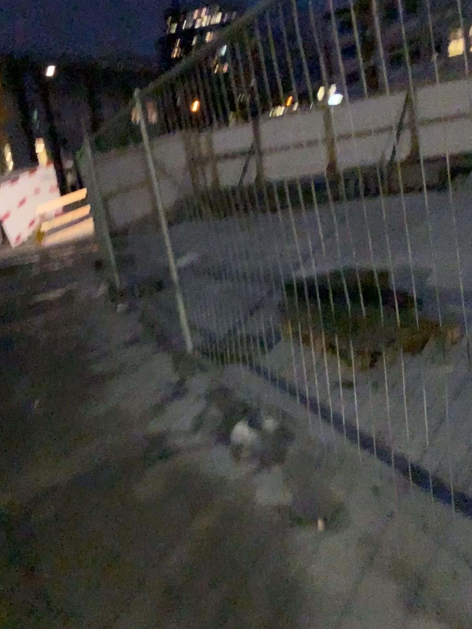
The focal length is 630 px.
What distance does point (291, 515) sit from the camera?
2.67 metres

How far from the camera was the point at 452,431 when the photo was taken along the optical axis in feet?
10.2

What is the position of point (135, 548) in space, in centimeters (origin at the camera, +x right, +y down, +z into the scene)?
(-42, 98, 264)

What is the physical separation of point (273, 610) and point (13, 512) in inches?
63.9

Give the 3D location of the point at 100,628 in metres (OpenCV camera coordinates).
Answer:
(-0.47, 1.10, 2.18)

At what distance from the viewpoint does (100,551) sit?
105 inches

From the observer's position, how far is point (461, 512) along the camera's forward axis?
2.44 m

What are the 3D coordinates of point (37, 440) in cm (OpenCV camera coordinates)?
(-129, 82, 408)

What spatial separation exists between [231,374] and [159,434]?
22.7 inches

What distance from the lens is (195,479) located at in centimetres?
316

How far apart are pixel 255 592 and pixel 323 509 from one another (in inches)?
21.6

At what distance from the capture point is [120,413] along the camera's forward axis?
429 cm

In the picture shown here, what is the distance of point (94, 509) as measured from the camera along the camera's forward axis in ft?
9.99

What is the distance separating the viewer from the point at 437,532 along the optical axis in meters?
2.25

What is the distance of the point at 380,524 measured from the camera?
8.04ft
